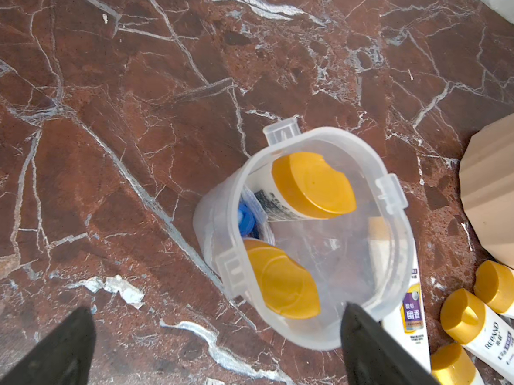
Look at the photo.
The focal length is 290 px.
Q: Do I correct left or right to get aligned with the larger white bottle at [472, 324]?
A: right
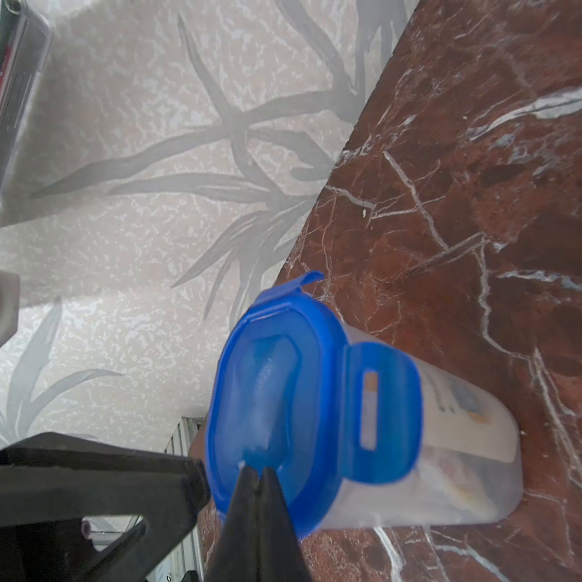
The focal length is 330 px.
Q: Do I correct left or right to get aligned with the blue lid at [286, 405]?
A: right
